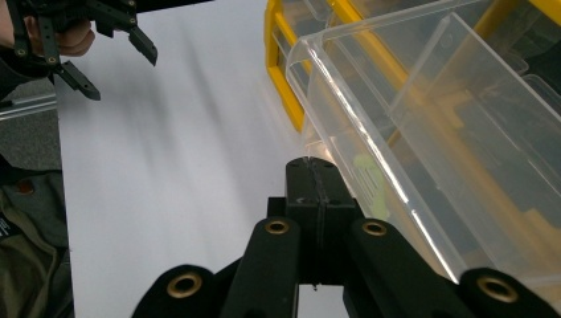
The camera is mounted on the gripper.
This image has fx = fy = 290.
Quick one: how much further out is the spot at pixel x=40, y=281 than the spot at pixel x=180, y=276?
Around 33.2 cm
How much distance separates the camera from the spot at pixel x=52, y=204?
Around 45.9 cm
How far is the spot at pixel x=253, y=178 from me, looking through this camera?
Around 40.0 cm
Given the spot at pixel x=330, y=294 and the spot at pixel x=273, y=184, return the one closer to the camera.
The spot at pixel x=330, y=294
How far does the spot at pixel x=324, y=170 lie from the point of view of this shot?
Around 12.0 cm
